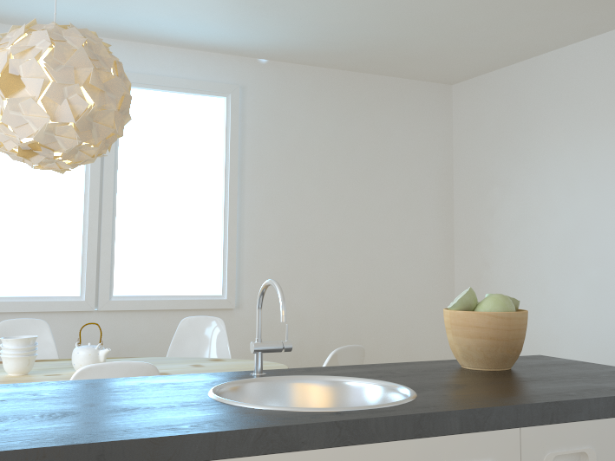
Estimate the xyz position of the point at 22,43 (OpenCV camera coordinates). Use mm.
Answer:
(-1137, -747, 3029)

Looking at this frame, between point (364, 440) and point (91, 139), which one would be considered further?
point (91, 139)

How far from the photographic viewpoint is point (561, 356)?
5167 mm

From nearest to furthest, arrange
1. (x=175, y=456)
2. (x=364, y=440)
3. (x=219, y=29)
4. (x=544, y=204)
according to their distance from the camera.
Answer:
(x=175, y=456)
(x=364, y=440)
(x=219, y=29)
(x=544, y=204)

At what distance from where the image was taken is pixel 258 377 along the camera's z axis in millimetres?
1715

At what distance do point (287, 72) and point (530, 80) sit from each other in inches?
69.5

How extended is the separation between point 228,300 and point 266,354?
50 cm

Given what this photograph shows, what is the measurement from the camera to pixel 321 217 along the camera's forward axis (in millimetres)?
5725

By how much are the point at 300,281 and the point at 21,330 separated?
210 centimetres

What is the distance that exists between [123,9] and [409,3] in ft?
5.53

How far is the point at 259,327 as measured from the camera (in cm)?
176

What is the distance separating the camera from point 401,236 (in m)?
6.03

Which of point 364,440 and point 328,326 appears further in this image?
point 328,326

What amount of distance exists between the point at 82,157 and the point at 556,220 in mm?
3330

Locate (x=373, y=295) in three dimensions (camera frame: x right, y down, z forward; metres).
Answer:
(0.50, 0.49, 5.90)

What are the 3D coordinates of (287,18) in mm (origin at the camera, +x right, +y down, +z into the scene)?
(-122, -1298, 4629)

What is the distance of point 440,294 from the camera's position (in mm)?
6162

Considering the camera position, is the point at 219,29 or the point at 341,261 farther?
the point at 341,261

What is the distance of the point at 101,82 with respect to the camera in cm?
308

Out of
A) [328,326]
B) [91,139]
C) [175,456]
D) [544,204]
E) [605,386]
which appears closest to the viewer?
[175,456]

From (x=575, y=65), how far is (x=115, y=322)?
3.49 meters

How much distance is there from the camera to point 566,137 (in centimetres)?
514

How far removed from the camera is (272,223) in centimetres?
555
